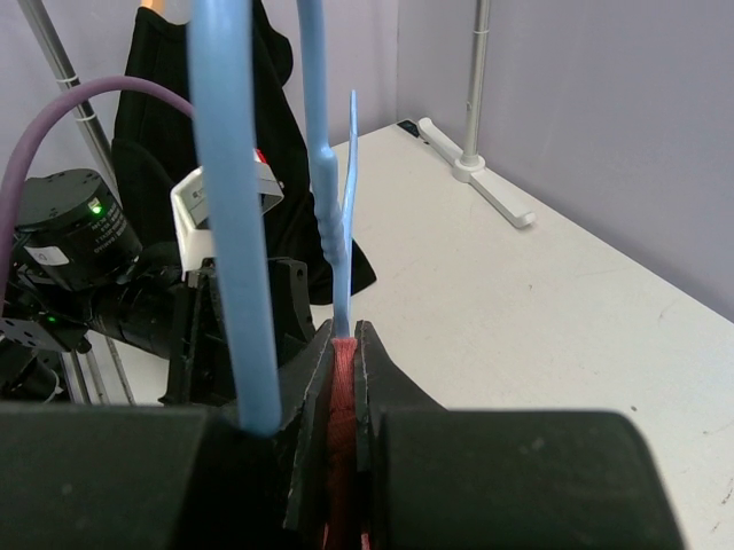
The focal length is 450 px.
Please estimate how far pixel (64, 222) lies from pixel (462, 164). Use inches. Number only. 27.5
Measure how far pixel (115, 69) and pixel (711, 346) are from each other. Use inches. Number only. 35.8
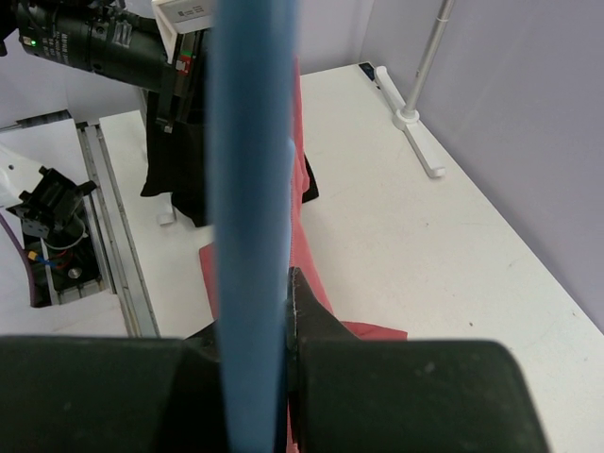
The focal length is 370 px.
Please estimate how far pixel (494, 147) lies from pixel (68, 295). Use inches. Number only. 33.0
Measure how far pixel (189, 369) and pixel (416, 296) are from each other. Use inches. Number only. 26.1
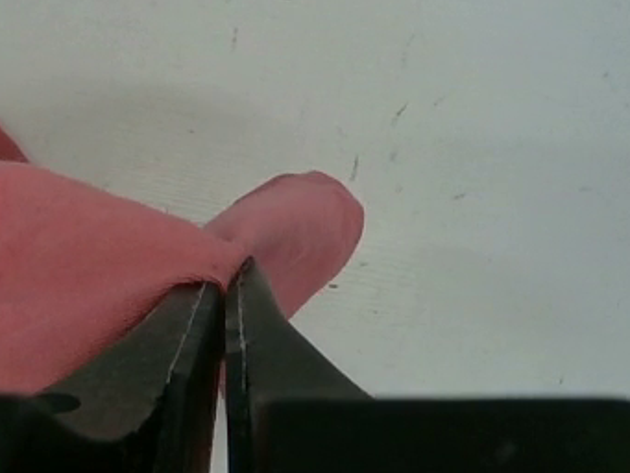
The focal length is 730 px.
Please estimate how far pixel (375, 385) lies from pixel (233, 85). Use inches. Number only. 7.4
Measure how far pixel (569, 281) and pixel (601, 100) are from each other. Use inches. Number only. 4.5
